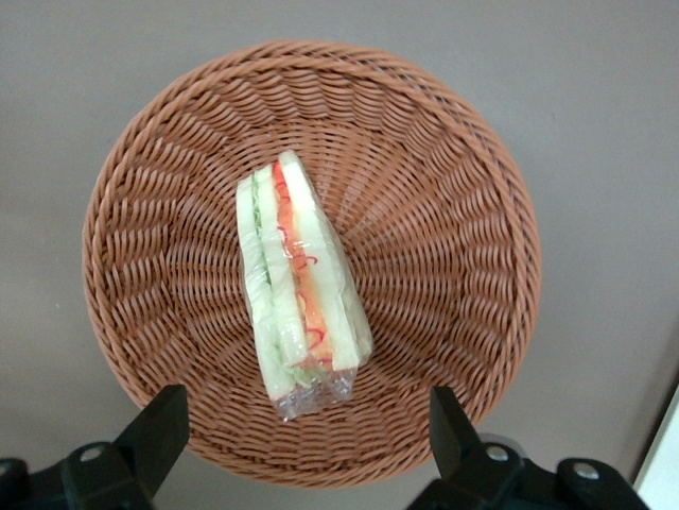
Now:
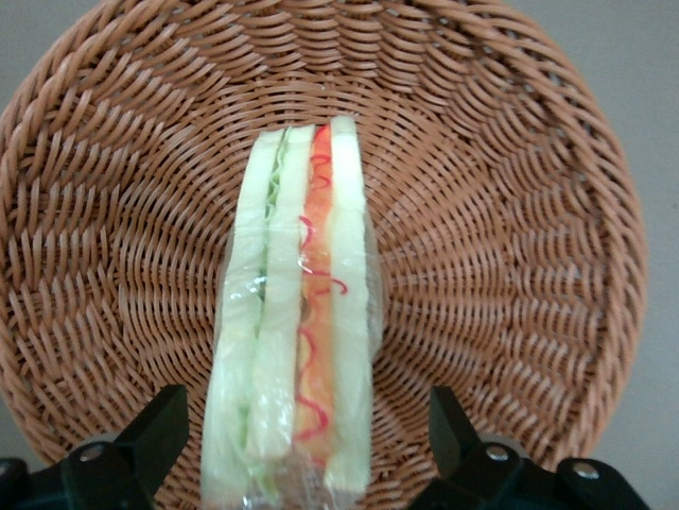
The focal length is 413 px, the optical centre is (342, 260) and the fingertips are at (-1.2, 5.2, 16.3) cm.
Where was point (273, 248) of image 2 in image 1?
[266, 251]
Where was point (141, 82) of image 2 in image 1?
[173, 155]
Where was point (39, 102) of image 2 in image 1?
[113, 181]
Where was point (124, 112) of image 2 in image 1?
[166, 175]
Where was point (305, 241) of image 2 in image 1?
[284, 241]
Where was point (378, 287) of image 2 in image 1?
[338, 253]
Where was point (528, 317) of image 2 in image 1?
[473, 286]
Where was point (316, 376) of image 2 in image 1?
[311, 313]
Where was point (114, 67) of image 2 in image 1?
[153, 148]
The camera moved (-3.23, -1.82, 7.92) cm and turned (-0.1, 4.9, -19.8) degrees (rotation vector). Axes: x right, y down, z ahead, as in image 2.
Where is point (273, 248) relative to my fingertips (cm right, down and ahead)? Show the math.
Same point in image 1: (266, 251)
Lens distortion: small
Corrected for the turn = (266, 251) rotated by (0.1, -4.9, 19.8) degrees = (237, 218)
Disparity in x = 237 − 273 = -36 px
Pixels from centre = 237 − 342 = -105 px
Depth = (focal length × move right − pixels from centre × move ahead) / disparity = (413 × (-3.23) − (-105) × 7.92) / (-36) = (-1333.99 − (-831.6)) / (-36) = -502.39 / (-36) = 14.0 cm
Right of the camera = (x − centre x) × depth / focal length = (273 − 342) × 14.0 / 413 = -2.3 cm
Down from the camera = (y − centre y) × depth / focal length = (248 − 260) × 14.0 / 413 = -0.4 cm
From the fingertips = (right, down, depth) − fingertips = (-2.3, -0.4, 14.0) − (-1.2, 5.2, 16.3) = (-1.1, -5.6, -2.3) cm
If I closed now, would that point be between the fingertips? no
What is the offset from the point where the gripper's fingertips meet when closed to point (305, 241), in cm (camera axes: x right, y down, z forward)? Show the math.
Same point in image 1: (284, 241)
Lens distortion: small
Corrected for the turn = (284, 241) rotated by (0.1, -4.9, 19.8) degrees = (258, 215)
Disparity in x = 258 − 305 = -47 px
Pixels from centre = 258 − 342 = -84 px
Depth = (focal length × move right − pixels from centre × move ahead) / disparity = (413 × (-3.23) − (-84) × 7.92) / (-47) = (-1333.99 − (-665.28)) / (-47) = -668.71 / (-47) = 14.2 cm
Right of the camera = (x − centre x) × depth / focal length = (305 − 342) × 14.2 / 413 = -1.3 cm
Down from the camera = (y − centre y) × depth / focal length = (241 − 260) × 14.2 / 413 = -0.7 cm
From the fingertips = (right, down, depth) − fingertips = (-1.3, -0.7, 14.2) − (-1.2, 5.2, 16.3) = (-0.1, -5.9, -2.1) cm
If I closed now, would that point be between the fingertips? no
